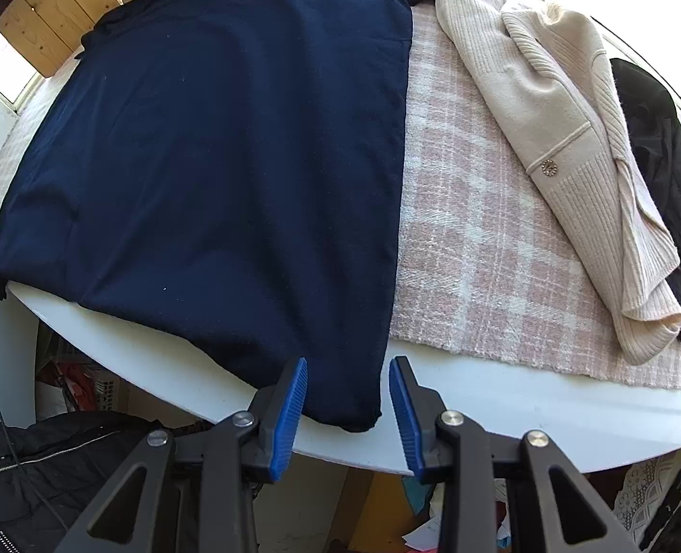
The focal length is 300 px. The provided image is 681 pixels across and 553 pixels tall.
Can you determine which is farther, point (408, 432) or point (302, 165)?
point (302, 165)

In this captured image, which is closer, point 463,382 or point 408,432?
point 408,432

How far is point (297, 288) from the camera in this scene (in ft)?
0.483

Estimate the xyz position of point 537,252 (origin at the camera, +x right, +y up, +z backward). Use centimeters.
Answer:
(12.7, 1.7, -15.9)

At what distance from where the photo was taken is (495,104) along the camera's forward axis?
0.177 meters

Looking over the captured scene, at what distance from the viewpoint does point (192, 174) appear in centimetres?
16.8

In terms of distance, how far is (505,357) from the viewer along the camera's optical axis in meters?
0.148

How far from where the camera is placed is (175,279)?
154 millimetres

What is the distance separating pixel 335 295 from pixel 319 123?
109mm

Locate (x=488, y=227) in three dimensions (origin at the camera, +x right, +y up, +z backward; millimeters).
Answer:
(91, 31, -163)

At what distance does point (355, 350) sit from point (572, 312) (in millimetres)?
150

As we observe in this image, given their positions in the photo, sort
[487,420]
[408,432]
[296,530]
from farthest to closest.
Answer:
[296,530]
[487,420]
[408,432]

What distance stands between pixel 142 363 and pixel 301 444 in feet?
0.374

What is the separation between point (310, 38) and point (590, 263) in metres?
0.278

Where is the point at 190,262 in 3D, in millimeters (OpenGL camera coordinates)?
(-89, 9, -159)

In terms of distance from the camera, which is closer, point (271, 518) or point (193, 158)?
point (193, 158)

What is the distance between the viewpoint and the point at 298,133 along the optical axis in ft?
0.548

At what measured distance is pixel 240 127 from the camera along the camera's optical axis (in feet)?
0.554

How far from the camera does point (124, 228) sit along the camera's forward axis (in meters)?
0.160

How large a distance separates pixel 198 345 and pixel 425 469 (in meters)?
0.126

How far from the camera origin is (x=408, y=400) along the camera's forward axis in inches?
3.31

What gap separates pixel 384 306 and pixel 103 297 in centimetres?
18.1

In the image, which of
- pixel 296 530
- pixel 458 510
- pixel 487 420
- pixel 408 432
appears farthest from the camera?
pixel 296 530
